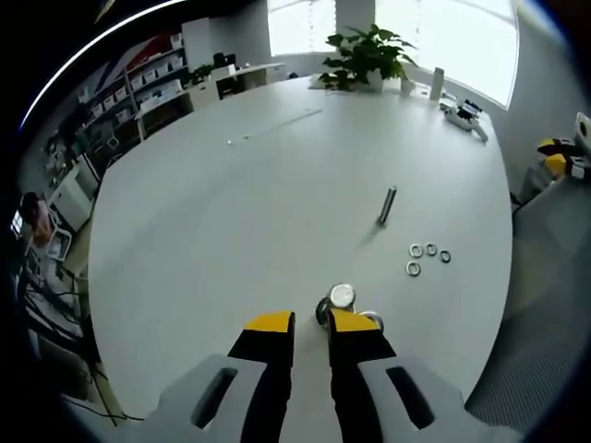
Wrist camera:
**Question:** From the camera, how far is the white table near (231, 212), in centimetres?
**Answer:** 26.8 centimetres

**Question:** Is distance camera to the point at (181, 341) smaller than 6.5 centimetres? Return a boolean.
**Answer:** False

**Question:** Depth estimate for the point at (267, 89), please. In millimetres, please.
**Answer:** 781 millimetres

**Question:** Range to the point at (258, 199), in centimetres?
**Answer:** 28.1 centimetres

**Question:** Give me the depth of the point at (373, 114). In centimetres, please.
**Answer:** 49.7 centimetres

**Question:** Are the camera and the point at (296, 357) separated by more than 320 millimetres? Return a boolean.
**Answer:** False

